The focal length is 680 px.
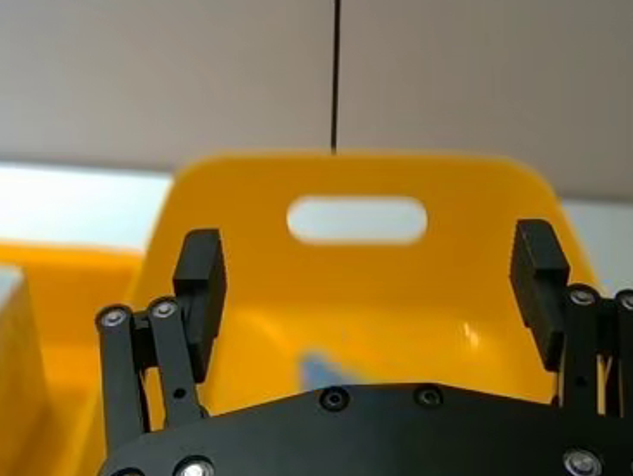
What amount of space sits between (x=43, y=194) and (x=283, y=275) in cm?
22.5

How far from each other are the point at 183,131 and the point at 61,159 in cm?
10.7

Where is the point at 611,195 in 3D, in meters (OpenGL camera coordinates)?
(0.214, 0.031, -0.482)

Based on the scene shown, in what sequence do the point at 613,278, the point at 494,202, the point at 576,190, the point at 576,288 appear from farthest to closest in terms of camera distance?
the point at 576,190
the point at 613,278
the point at 494,202
the point at 576,288

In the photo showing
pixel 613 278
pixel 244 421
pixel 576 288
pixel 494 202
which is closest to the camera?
pixel 244 421

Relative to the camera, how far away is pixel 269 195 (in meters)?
0.343

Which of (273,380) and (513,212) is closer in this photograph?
(513,212)

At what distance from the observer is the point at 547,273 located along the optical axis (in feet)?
0.533

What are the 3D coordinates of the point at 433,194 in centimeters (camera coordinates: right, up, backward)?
(5.9, 2.2, -33.7)

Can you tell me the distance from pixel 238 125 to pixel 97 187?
4.69 inches

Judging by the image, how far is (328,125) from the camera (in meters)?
0.466

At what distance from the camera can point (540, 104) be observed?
0.434 meters

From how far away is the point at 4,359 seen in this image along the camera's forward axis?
12.17 inches

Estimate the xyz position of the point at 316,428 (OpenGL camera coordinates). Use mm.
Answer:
(0, -32, -117)

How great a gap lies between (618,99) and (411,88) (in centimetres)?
13.4

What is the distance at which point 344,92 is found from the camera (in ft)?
1.471

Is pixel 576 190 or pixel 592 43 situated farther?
pixel 576 190

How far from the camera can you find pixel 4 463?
0.335 m

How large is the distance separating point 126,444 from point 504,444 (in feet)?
0.215

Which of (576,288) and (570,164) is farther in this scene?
(570,164)

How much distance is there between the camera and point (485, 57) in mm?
418

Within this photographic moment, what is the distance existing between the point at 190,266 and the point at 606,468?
9.8cm

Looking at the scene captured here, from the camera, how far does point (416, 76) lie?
1.422ft
